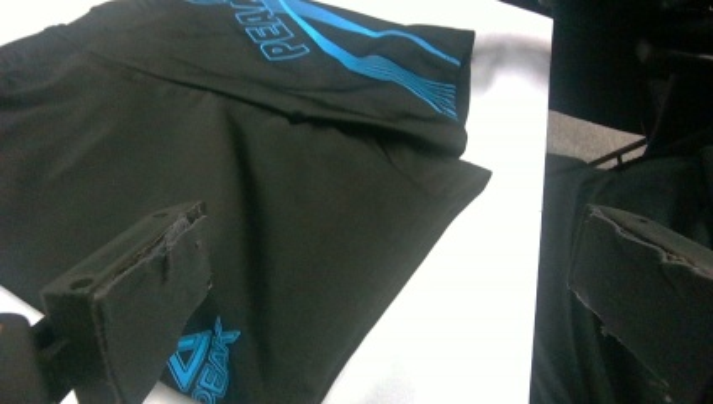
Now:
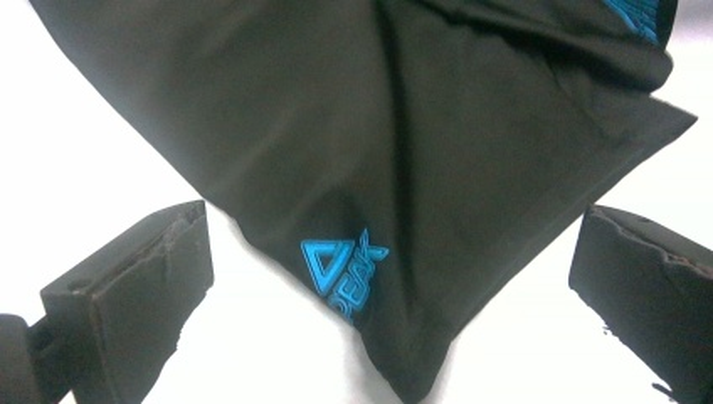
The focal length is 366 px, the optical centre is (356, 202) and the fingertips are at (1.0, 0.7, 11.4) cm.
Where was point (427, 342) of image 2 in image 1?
out of view
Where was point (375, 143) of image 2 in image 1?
[227, 225]
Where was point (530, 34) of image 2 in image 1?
[360, 124]
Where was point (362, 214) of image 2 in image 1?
[215, 302]
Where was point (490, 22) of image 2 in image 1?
[325, 119]
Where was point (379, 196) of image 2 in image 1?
[231, 281]
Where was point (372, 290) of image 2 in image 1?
[230, 373]
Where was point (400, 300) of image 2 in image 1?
[255, 376]
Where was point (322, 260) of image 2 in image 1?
[182, 356]
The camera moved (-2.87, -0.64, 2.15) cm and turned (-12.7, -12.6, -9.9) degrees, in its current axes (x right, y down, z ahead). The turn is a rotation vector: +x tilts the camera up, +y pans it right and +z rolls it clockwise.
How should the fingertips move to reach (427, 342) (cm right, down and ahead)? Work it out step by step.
Same point in image 1: out of view, so can't triangulate
Depth: about 12.2 cm
Right of the camera = (x - centre x) * depth / focal length = (427 - 356) * 12.2 / 366 = 2.4 cm
Down from the camera = (y - centre y) * depth / focal length = (342 - 202) * 12.2 / 366 = 4.7 cm
Offset = (right, down, depth) - fingertips = (2.4, 4.7, 12.2) - (1.0, 0.7, 11.4) = (1.4, 4.0, 0.8) cm
Would closing now pinch that exact spot? no
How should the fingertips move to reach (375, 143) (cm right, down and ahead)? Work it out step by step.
Same point in image 1: (227, 225)
Lens distortion: small
Corrected for the turn = (227, 225) rotated by (12.7, 12.6, 9.9) degrees = (316, 129)
Parallax in x = 316 - 375 = -59 px
Pixels from centre = 316 - 356 = -40 px
Depth = (focal length * move right - pixels from centre * move ahead) / parallax = (366 * (-2.87) - (-40) * 2.15) / (-59) = (-1050.42 - (-86)) / (-59) = -964.42 / (-59) = 16.3 cm
Right of the camera = (x - centre x) * depth / focal length = (375 - 356) * 16.3 / 366 = 0.8 cm
Down from the camera = (y - centre y) * depth / focal length = (143 - 202) * 16.3 / 366 = -2.6 cm
Offset = (right, down, depth) - fingertips = (0.8, -2.6, 16.3) - (1.0, 0.7, 11.4) = (-0.2, -3.3, 4.9) cm
Would closing now pinch that exact spot? no
